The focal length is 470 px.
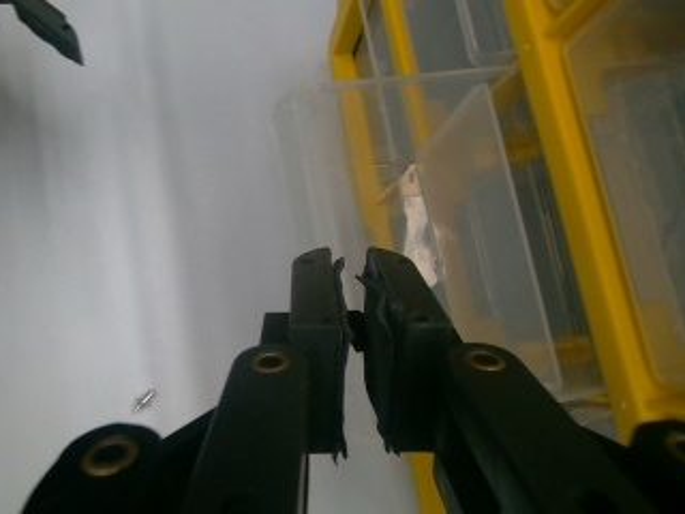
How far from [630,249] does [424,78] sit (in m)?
0.09

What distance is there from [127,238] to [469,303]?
0.24 metres

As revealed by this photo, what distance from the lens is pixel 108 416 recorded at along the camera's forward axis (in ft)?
0.99

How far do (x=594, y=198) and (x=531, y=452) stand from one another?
0.12m

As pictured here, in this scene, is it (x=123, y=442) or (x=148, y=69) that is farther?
(x=148, y=69)

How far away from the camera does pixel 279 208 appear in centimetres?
35.1

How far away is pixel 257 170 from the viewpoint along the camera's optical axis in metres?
0.35

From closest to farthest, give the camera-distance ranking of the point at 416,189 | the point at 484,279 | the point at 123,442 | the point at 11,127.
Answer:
the point at 123,442
the point at 484,279
the point at 416,189
the point at 11,127

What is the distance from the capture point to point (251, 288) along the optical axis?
336 mm

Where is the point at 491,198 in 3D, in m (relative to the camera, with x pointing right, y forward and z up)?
(0.058, 0.188, 0.023)

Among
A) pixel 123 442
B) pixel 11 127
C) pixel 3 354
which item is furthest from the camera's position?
pixel 11 127

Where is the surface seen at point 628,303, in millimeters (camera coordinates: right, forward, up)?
(88, 150, -14)

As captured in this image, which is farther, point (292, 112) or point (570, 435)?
point (292, 112)

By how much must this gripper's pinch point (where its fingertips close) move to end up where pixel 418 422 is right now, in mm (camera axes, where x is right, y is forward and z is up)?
(13, -29, -23)

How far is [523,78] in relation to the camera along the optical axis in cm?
17.7

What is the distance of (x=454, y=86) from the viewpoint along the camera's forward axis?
18.5cm

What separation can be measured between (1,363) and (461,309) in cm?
29.4

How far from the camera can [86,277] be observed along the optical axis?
312mm

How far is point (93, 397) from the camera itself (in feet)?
0.98

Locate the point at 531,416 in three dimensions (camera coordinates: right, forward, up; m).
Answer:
(0.024, 0.061, -0.020)

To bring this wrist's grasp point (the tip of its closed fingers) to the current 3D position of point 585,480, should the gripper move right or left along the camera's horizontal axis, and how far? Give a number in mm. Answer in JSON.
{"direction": "right", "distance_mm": 25}

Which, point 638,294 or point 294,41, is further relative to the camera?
point 294,41

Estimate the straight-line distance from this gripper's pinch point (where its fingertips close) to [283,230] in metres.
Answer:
0.24

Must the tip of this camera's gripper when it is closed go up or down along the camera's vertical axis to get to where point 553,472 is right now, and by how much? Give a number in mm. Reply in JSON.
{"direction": "down", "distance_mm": 17}

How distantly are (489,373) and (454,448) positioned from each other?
0.01 meters

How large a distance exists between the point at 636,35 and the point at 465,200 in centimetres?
8.4

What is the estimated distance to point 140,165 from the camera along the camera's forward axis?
1.092ft
